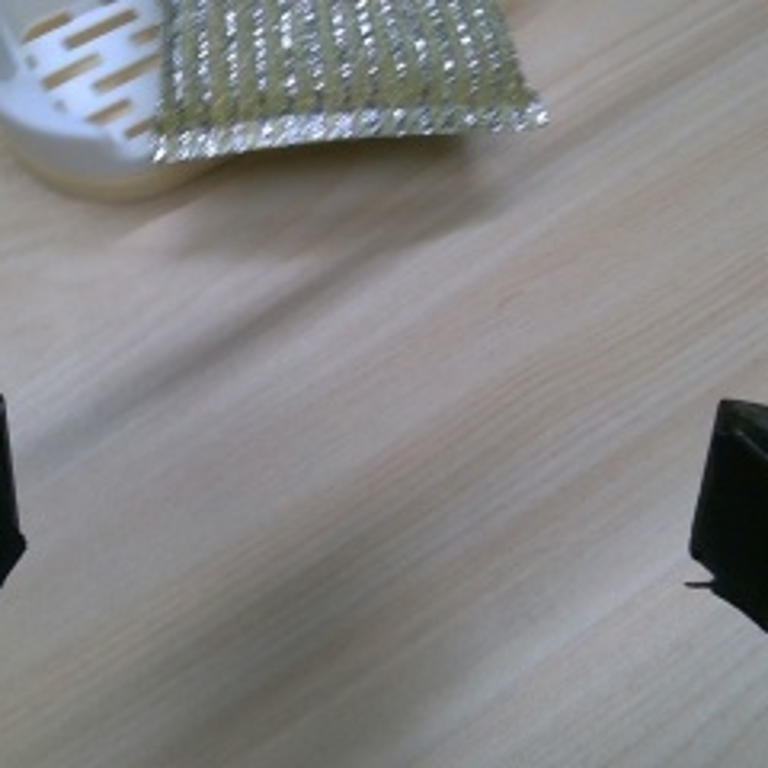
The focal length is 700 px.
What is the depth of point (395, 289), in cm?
17.9
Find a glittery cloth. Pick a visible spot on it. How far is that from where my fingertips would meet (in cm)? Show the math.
Where the fingertips would meet: at (350, 430), depth ≈ 11.4 cm
Glittery cloth: at (289, 72), depth ≈ 17.1 cm
Forward = object depth - fingertip depth = 17.1 - 11.4 = 5.7 cm
Right of the fingertips ≈ -1.0 cm
Down from the fingertips ≈ -8.5 cm
Total distance = sqrt(forward^2 + right^2 + down^2) = sqrt(5.7^2 + (-1.0)^2 + (-8.5)^2) = 10.3 cm
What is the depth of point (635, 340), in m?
0.175
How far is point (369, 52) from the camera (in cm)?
17.2
